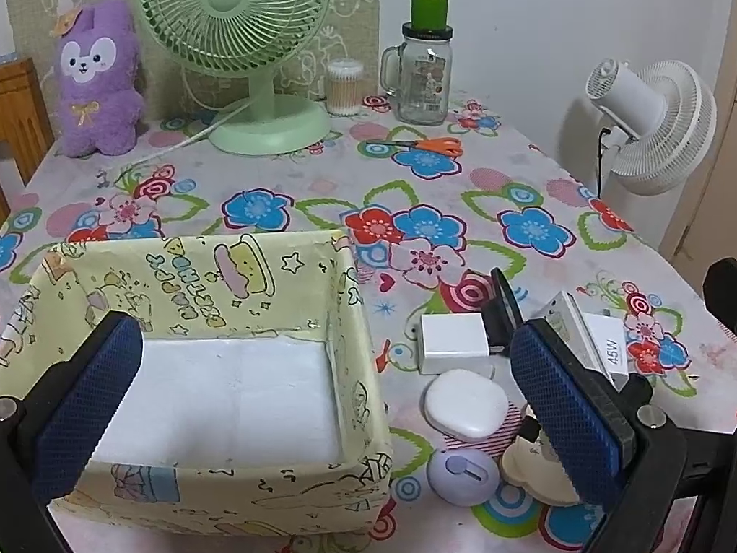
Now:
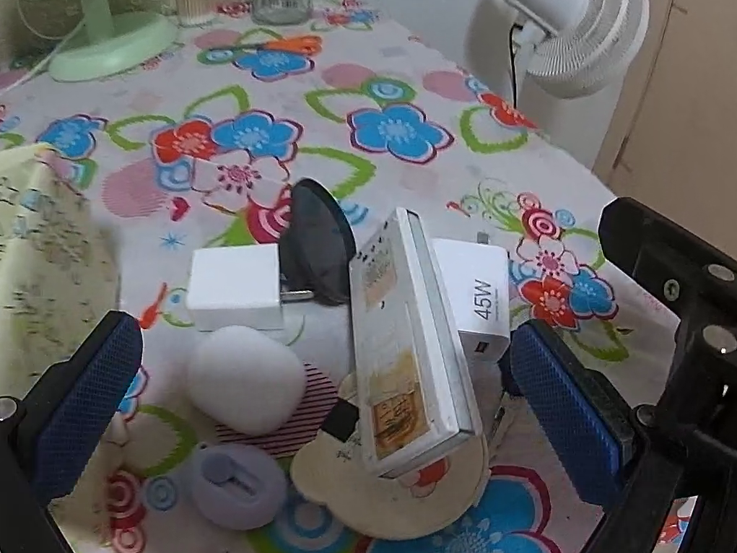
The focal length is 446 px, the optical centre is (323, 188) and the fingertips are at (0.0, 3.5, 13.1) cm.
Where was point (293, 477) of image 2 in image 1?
[503, 468]
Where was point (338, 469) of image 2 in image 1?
[531, 460]
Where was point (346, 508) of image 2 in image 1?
[538, 485]
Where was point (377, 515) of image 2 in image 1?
[556, 488]
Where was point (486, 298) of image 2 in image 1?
[614, 351]
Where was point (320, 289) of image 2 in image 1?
[511, 344]
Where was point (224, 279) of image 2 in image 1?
[450, 336]
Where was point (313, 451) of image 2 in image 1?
[514, 450]
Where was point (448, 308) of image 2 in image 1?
[600, 355]
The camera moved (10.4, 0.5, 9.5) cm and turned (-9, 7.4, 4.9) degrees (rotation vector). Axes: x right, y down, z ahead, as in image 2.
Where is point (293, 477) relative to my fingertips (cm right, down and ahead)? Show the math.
In image 1: (503, 468)
Lens distortion: too large to triangulate
Depth ≈ 15.4 cm
Right of the camera ≈ -1.2 cm
Down from the camera ≈ 11.8 cm
Offset = (right, down, depth) - fingertips = (-1.2, 11.8, 15.4) - (0.0, 3.5, 13.1) = (-1.2, 8.3, 2.3) cm
Between the fingers? no
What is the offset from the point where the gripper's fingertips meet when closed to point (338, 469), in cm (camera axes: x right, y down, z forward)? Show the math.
In image 1: (531, 460)
Lens distortion: too large to triangulate
Depth ≈ 15.6 cm
Right of the camera ≈ 0.6 cm
Down from the camera ≈ 11.5 cm
Offset = (right, down, depth) - fingertips = (0.6, 11.5, 15.6) - (0.0, 3.5, 13.1) = (0.6, 8.0, 2.5) cm
Between the fingers? no
